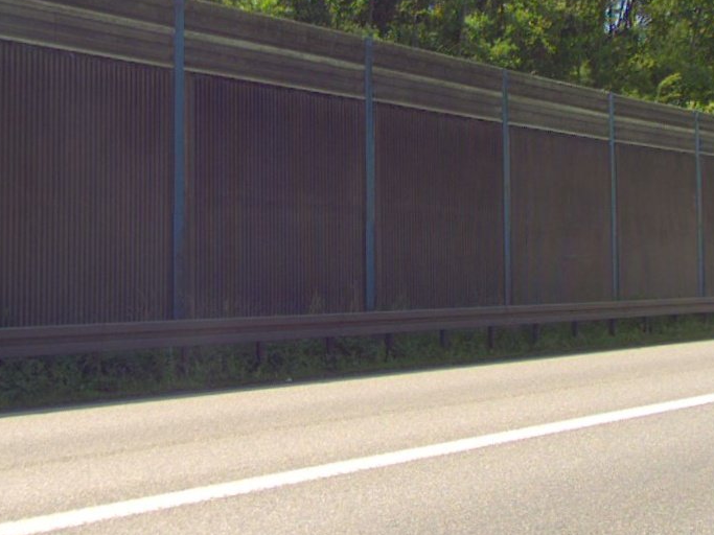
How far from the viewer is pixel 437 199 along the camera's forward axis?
60.3 feet

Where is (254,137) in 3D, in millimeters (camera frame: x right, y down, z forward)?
(-1517, -1832, 15110)

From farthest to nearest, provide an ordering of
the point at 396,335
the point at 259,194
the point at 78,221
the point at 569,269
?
the point at 569,269 → the point at 396,335 → the point at 259,194 → the point at 78,221

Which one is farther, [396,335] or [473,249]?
[473,249]

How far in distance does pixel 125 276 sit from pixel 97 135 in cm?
181

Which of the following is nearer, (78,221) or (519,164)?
(78,221)

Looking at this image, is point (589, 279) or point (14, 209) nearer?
point (14, 209)

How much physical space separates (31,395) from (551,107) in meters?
13.7

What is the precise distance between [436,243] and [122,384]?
7.91m

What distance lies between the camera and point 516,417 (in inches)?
396

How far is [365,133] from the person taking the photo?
16980 millimetres

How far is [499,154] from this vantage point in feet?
65.0

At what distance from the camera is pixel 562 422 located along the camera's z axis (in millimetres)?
9863

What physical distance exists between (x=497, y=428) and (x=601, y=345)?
970 centimetres

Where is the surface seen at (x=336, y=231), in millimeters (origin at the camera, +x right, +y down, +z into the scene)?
(-366, -541, 16368)

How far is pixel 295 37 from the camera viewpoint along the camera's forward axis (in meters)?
15.9

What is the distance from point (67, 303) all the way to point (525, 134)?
1079 cm

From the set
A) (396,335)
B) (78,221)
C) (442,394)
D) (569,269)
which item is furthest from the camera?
(569,269)

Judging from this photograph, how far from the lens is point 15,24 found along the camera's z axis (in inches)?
480

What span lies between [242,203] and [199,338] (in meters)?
3.02

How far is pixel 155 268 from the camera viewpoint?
44.8ft

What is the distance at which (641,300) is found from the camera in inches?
811

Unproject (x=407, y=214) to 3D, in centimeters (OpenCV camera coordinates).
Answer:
(79, -86, 1776)
